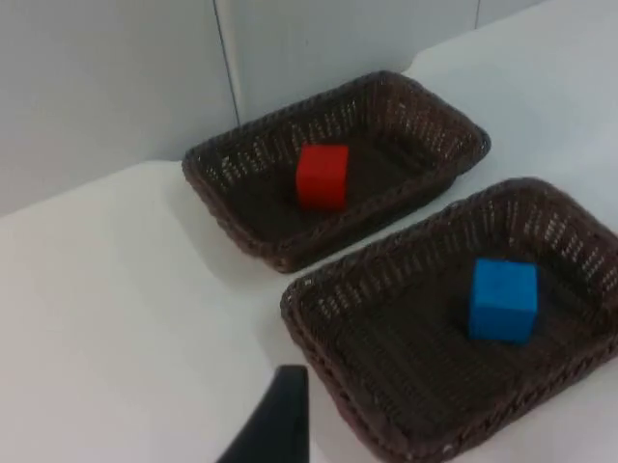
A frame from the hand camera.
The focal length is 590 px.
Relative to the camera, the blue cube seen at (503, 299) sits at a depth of 19.1 in.
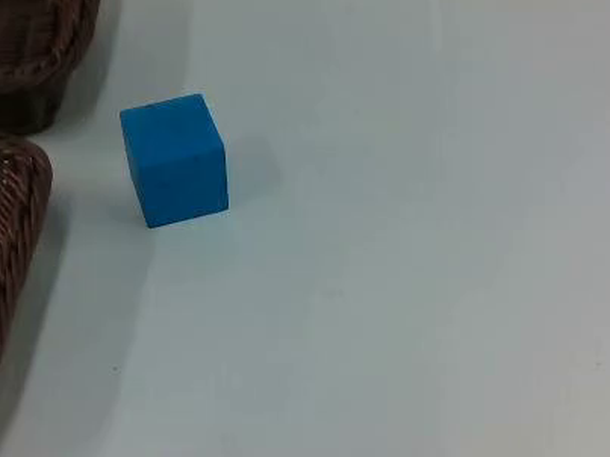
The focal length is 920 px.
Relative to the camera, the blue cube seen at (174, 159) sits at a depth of 19.3 in.
